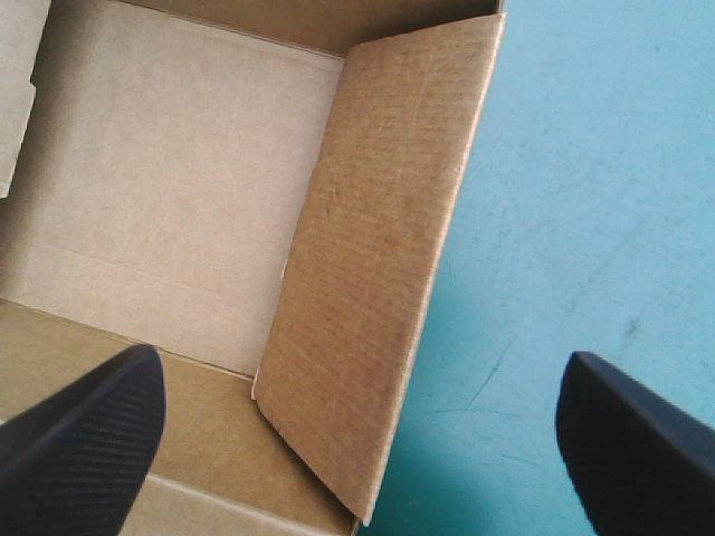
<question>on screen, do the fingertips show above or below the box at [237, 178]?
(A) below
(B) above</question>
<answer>(A)</answer>
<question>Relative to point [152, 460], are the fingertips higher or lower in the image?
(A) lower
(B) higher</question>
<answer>(B)</answer>
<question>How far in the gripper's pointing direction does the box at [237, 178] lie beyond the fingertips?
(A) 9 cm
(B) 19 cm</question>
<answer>(B)</answer>
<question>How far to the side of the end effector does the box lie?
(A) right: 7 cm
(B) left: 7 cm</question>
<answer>(B)</answer>
